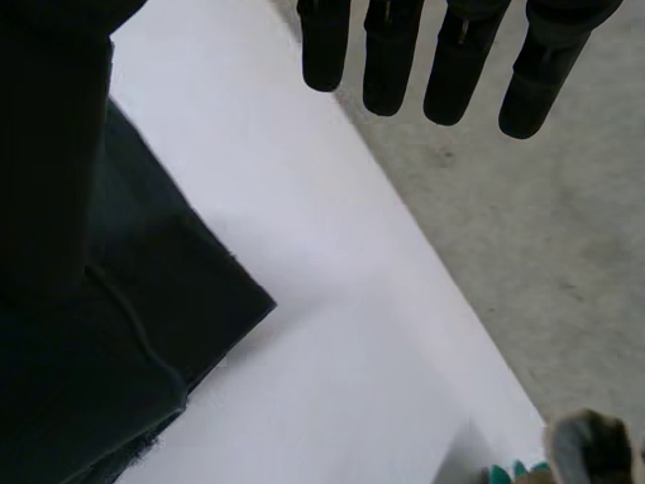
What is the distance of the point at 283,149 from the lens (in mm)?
455

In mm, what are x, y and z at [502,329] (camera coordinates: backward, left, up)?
(-610, -219, -106)

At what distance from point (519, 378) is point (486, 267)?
0.143 m

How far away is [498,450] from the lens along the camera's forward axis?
0.463 m

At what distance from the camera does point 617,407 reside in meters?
0.567

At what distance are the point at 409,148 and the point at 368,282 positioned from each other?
0.795 feet

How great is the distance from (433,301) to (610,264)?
19.6cm

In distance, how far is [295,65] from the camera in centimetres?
60.2

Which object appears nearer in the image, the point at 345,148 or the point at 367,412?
the point at 367,412

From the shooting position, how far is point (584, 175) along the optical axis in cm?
54.0

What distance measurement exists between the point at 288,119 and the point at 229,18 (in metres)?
0.130

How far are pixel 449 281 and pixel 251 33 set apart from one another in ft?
1.202

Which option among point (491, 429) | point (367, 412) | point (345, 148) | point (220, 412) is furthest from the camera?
point (345, 148)

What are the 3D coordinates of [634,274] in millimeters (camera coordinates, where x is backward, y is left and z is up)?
(-536, -330, -35)

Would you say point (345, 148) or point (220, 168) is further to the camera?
point (345, 148)

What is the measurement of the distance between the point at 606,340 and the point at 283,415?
0.438 meters

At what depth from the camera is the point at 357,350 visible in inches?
14.62

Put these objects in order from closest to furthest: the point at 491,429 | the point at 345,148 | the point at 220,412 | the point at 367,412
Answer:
the point at 220,412
the point at 367,412
the point at 491,429
the point at 345,148

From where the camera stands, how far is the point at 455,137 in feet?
1.948

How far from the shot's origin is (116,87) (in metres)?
0.322

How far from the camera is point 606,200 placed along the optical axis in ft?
1.756

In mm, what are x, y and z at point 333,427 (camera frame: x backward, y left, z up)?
(-306, -7, -116)

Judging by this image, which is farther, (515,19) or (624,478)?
(515,19)
